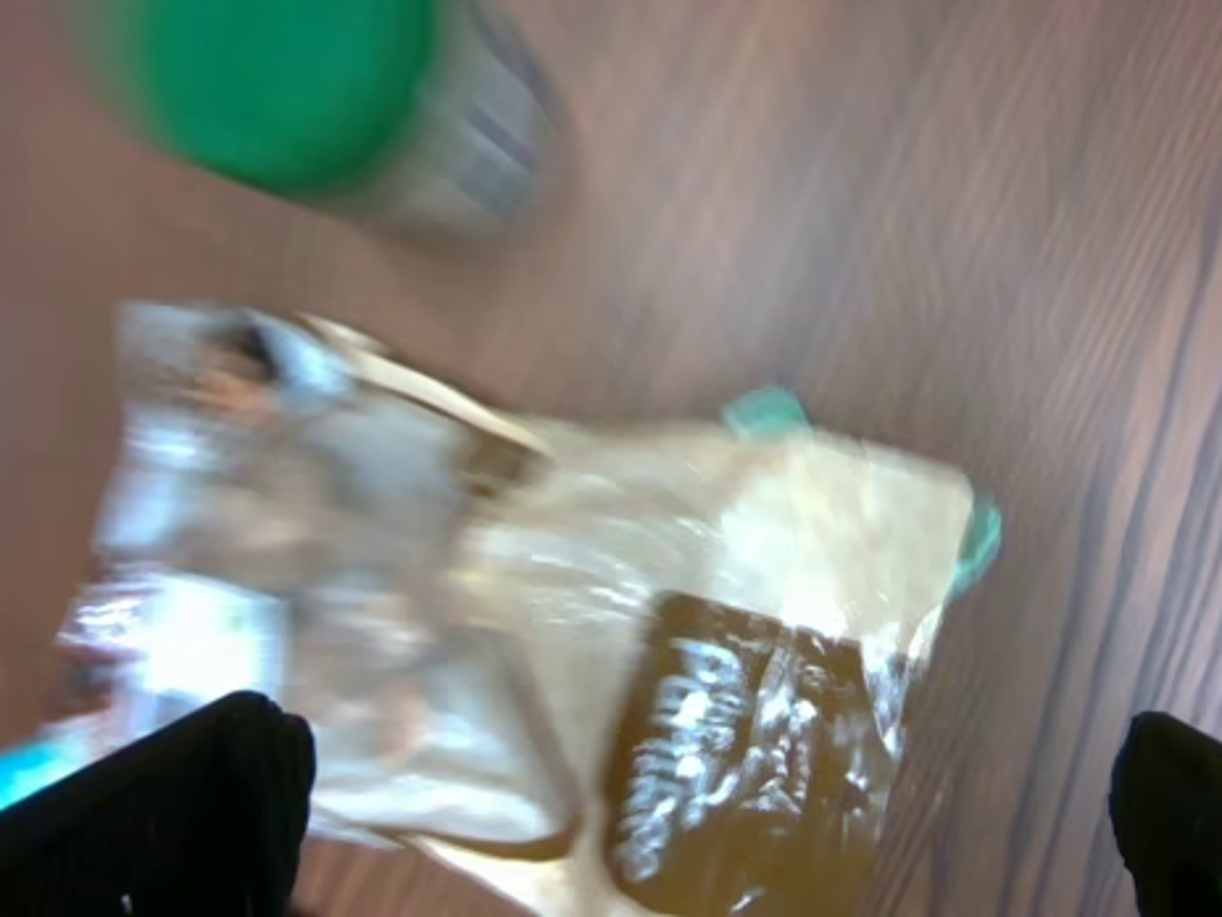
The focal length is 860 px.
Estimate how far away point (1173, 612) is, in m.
0.22
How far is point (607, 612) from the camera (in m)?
0.21
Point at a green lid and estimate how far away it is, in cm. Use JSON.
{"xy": [283, 56], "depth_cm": 16.1}
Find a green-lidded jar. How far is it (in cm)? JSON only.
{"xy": [341, 85], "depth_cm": 15.9}
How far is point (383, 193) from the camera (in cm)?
17.8
